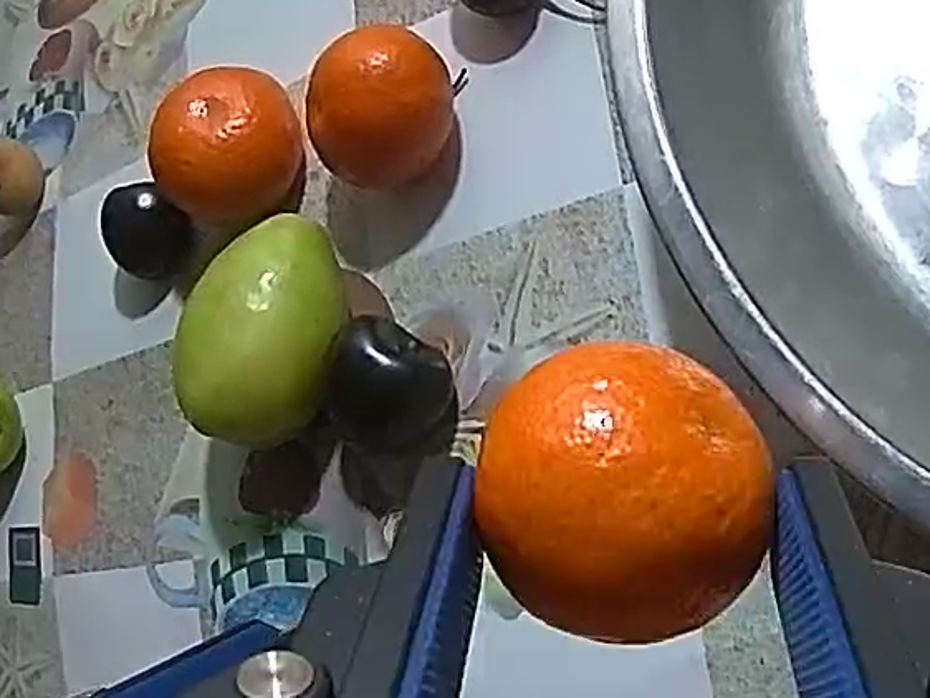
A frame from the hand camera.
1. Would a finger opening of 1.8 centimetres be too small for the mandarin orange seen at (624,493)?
Yes
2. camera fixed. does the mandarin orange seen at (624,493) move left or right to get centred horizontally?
Left
